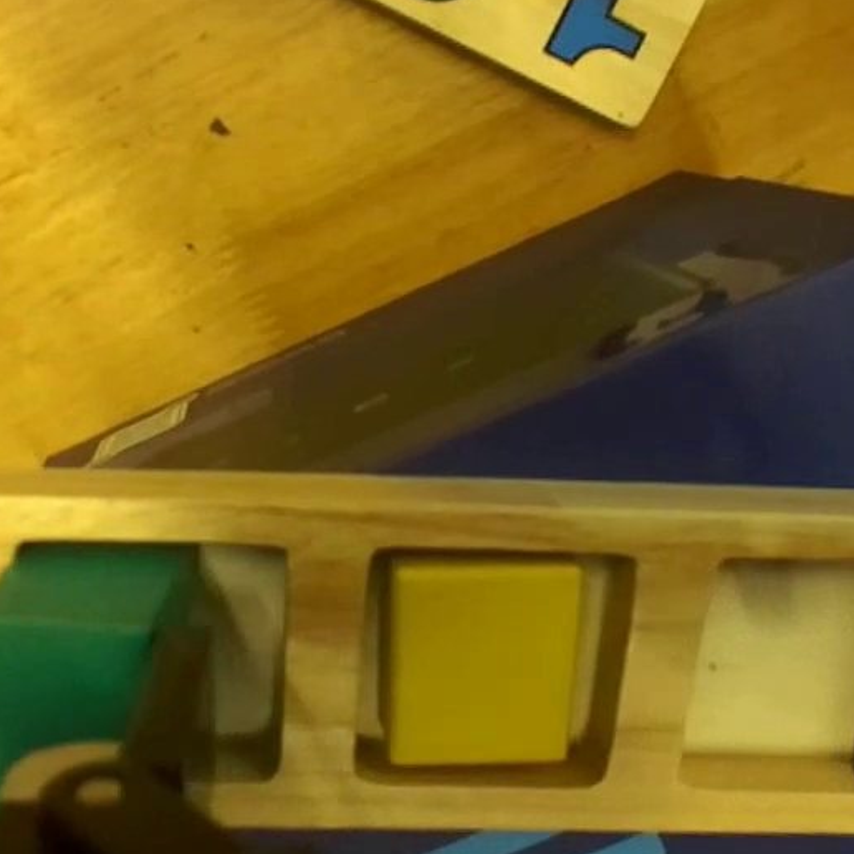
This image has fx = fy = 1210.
If a pan meant to centre the green block seen at (71, 611) went the wrong way, which edge of the view would the green block seen at (71, 611) drift toward, right or left? Return JSON.
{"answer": "left"}
If the yellow block seen at (484, 616) and the green block seen at (71, 611) traded places, would the green block seen at (71, 611) then be on the right or left of the yellow block seen at (484, 616) in the photo? Return JSON.
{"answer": "right"}
